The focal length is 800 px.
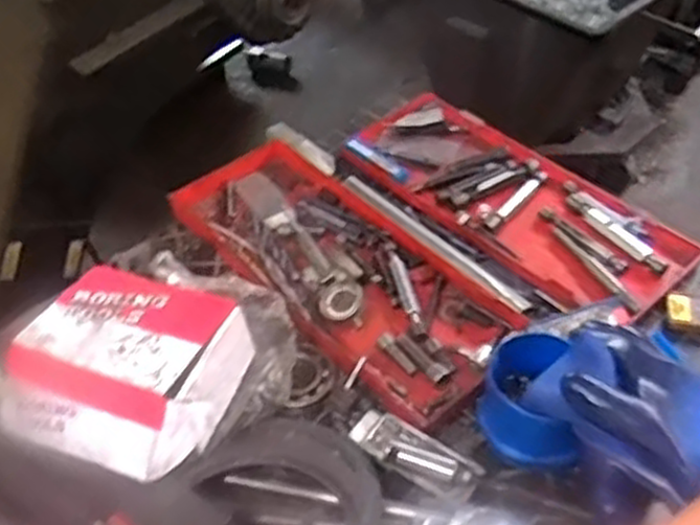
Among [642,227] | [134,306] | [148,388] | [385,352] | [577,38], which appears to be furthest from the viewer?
[577,38]

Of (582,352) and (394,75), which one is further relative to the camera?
(394,75)

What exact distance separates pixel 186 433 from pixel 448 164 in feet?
1.486

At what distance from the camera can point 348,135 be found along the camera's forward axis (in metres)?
0.954

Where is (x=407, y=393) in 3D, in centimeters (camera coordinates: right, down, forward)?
(5.1, 11.5, 70.4)

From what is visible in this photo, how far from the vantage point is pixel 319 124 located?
234.0 centimetres

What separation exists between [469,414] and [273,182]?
1.175 feet

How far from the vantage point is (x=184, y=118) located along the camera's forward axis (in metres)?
2.322

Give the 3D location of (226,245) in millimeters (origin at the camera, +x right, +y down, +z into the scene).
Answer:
(-127, -18, 826)

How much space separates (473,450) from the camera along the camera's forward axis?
2.197 feet

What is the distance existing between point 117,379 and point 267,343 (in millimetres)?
161

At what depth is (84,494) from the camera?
56.3cm

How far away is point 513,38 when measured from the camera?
65.43 inches

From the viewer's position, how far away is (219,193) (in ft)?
2.904

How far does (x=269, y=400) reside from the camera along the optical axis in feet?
2.237

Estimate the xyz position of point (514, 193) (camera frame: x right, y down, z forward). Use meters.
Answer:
(0.176, -0.074, 0.858)

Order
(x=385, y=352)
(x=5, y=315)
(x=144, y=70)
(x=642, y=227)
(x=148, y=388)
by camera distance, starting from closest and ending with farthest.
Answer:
(x=148, y=388)
(x=385, y=352)
(x=642, y=227)
(x=5, y=315)
(x=144, y=70)

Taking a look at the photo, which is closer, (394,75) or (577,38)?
(577,38)

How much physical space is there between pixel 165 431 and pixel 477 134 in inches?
21.13

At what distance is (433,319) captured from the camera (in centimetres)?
75.9

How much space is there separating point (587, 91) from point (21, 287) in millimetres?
1322

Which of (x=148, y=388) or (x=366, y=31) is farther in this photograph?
(x=366, y=31)

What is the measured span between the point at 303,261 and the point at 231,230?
8.6 cm
